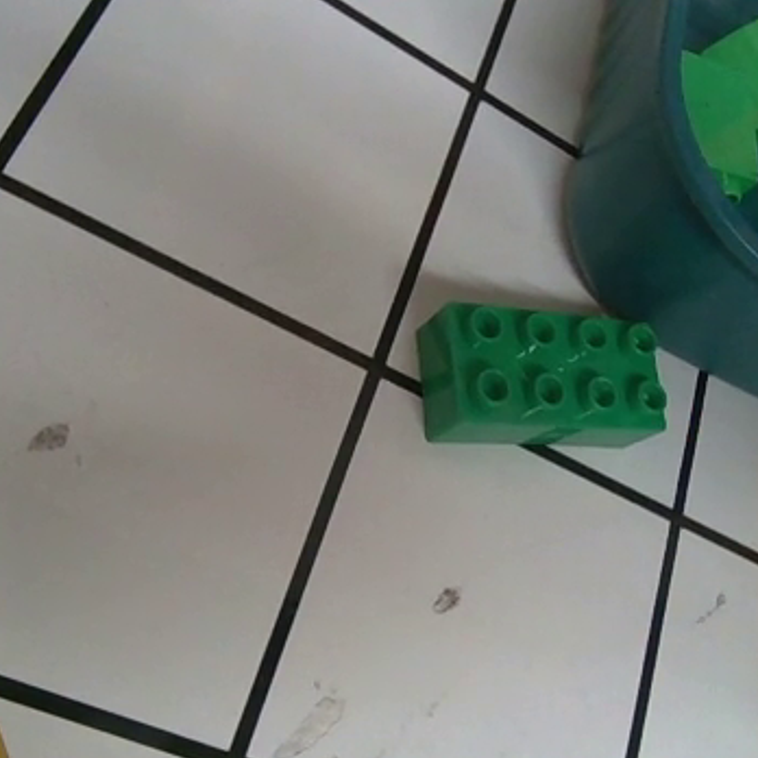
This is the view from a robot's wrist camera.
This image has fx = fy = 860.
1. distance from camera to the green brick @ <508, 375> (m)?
0.214 meters.
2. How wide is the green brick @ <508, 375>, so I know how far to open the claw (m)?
0.033 meters.
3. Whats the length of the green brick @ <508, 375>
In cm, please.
6.3 centimeters.
